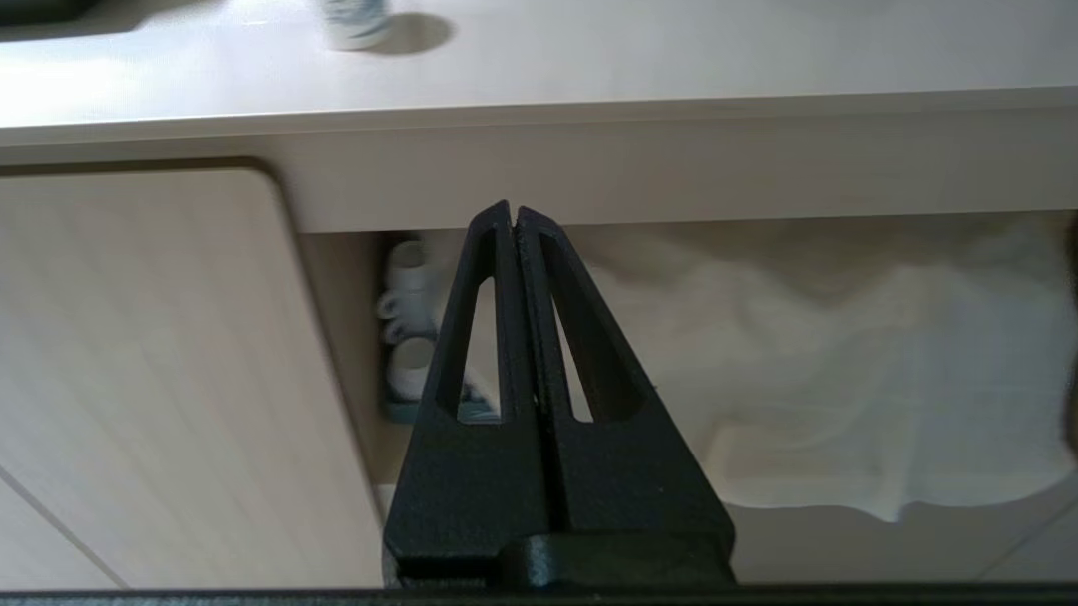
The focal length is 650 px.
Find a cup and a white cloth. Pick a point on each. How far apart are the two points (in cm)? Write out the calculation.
Cup: at (414, 353), depth ≈ 77.2 cm
White cloth: at (858, 343), depth ≈ 67.6 cm
Difference in the image plane ≈ 47.3 cm
Depth difference = 77.2 - 67.6 = 9.6 cm
Distance = √(difference in the image plane² + depth difference²) = √(47.3² + 9.6²) = 48.3 cm
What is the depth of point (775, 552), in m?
0.844
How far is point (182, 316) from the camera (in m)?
0.527
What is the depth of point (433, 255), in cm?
75.5
